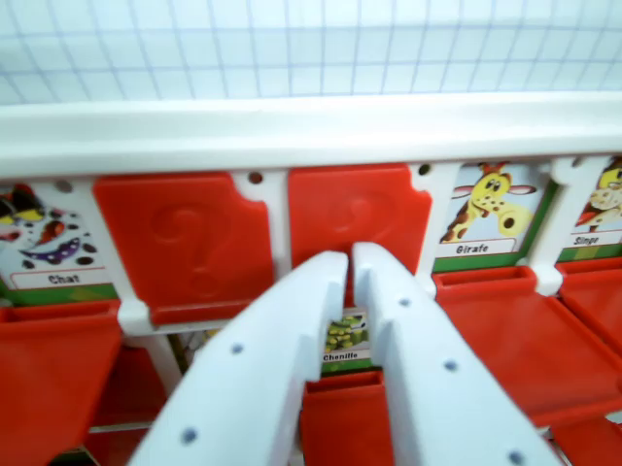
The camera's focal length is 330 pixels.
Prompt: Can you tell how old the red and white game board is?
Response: No, I can't tell its age.

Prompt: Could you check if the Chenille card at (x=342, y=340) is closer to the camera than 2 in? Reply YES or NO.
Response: NO

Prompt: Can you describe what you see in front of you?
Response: I see a white game board with red flaps and cartoon animal cards labelled in French, lying by a white surface with blue grid lines. Some flaps are closed and others are open. My pale gripper fingers reach in from the bottom, over the middle of the board.

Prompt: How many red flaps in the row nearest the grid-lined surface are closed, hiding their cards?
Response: Two red flaps in that row are closed.

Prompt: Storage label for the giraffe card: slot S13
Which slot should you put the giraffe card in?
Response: The giraffe card should go in slot S13.

